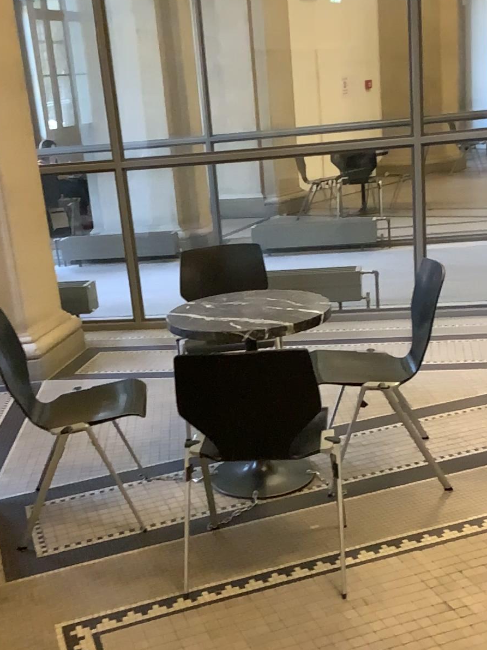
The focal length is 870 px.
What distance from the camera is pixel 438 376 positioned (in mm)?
4568

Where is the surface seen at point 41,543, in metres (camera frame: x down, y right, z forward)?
(0.81, -0.74, 3.17)

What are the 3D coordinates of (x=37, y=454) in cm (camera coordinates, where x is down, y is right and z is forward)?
(61, -97, 408)

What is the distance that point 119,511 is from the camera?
3.37 m

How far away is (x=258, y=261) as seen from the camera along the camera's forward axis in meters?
4.42

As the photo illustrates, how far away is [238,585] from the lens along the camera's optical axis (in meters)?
2.77

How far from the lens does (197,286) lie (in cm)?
428

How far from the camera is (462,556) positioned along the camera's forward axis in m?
2.83

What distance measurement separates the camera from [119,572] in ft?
9.59

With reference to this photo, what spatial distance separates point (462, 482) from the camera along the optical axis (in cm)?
337

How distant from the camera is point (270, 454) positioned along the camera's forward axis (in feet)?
8.73
